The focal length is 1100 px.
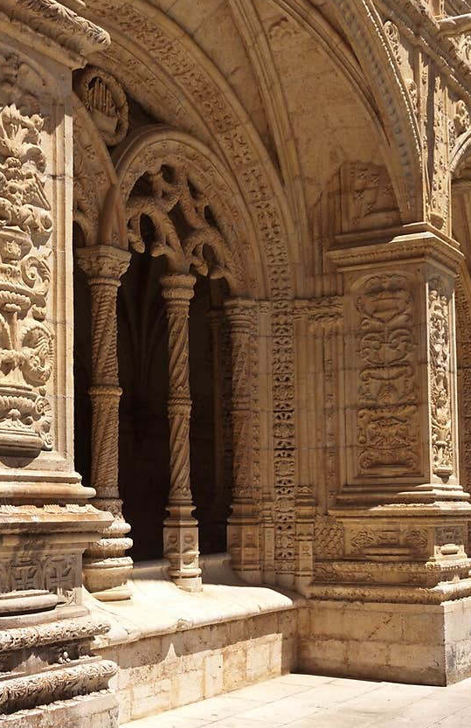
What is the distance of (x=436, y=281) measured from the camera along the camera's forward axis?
807cm

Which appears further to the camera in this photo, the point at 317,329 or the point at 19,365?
the point at 317,329

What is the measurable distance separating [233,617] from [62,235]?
3807 millimetres

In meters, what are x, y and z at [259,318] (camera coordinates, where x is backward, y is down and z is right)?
(-8.35, -0.35, 0.18)

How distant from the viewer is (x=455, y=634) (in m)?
7.59

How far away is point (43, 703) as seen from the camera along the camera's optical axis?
3649mm

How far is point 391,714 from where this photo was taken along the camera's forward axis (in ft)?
21.1

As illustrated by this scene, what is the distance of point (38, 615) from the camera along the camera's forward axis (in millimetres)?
3710

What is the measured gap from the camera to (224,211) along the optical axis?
8118mm

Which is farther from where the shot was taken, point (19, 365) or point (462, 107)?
point (462, 107)

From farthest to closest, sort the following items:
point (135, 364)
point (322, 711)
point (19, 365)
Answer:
point (135, 364), point (322, 711), point (19, 365)

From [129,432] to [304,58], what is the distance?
5.39m

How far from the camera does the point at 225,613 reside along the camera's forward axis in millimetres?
7049

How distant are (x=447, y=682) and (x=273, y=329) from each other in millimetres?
2844

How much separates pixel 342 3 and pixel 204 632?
161 inches

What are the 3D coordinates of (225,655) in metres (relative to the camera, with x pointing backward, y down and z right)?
(-7.11, 1.89, -0.07)

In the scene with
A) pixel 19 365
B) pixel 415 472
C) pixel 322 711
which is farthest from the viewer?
pixel 415 472

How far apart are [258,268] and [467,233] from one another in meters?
3.91

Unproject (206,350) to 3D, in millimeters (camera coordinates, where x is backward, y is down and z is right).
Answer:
(-12099, -145, -319)

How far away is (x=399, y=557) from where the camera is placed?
303 inches

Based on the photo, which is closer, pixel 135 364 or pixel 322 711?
pixel 322 711

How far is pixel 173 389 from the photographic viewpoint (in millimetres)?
7590

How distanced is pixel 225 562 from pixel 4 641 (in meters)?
4.82
